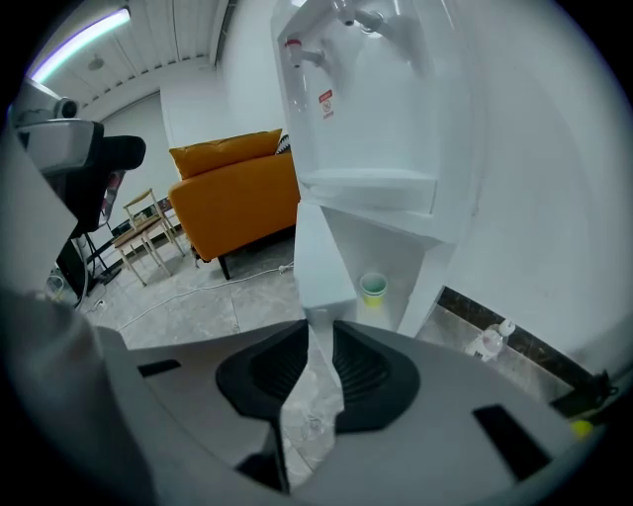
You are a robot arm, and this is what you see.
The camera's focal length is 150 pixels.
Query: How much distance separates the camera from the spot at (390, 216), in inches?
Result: approx. 6 in
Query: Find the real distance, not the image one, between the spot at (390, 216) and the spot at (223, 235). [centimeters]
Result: approx. 74 cm
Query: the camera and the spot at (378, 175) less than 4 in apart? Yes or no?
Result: no
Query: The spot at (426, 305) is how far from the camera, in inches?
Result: approx. 8 in
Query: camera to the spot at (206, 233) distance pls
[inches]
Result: approx. 24 in
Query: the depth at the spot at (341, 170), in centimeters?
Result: approx. 21 cm
